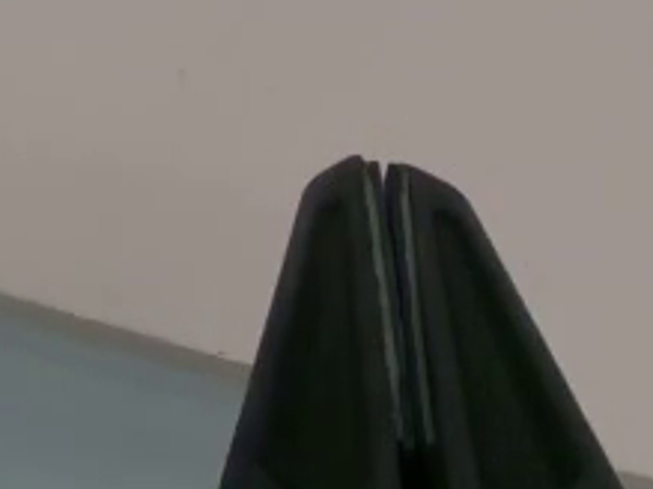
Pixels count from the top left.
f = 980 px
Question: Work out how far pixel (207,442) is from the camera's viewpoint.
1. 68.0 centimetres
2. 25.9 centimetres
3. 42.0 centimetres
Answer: 3

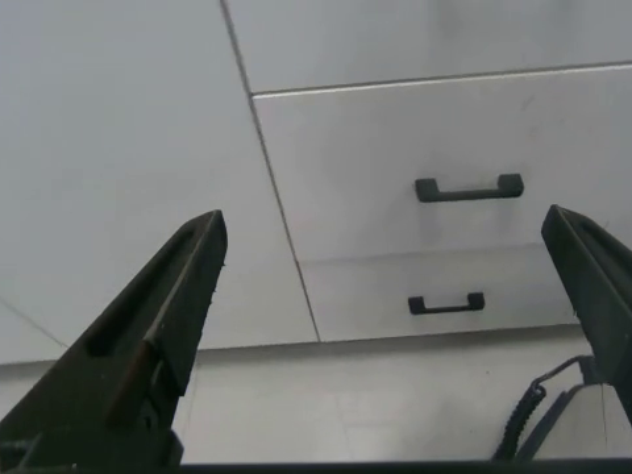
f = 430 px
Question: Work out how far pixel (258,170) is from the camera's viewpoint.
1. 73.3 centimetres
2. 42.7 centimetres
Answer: 2

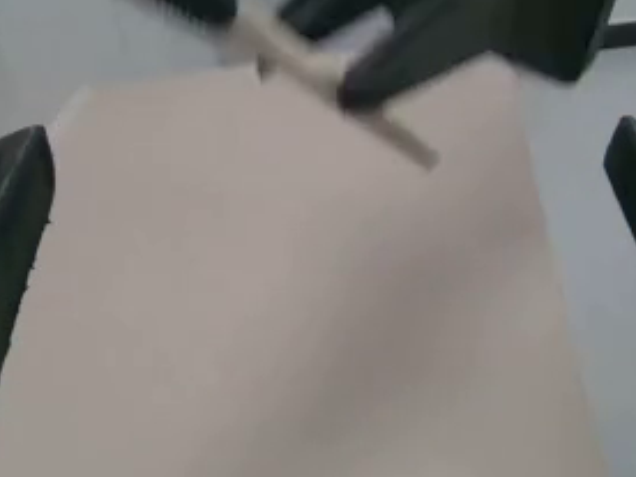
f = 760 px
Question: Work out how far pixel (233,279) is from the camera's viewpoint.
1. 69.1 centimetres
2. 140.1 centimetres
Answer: 1

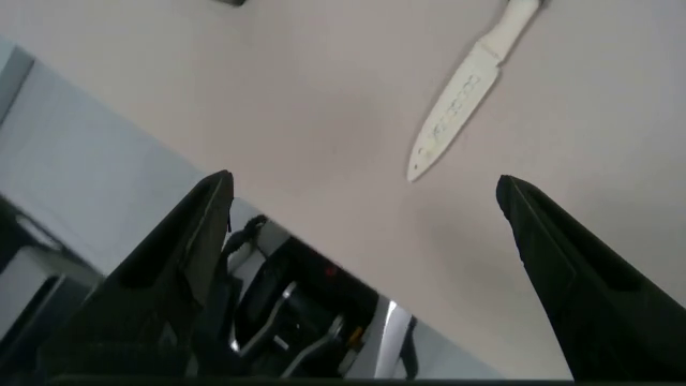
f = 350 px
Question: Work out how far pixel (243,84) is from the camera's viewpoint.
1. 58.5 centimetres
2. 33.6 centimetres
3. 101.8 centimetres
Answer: 2

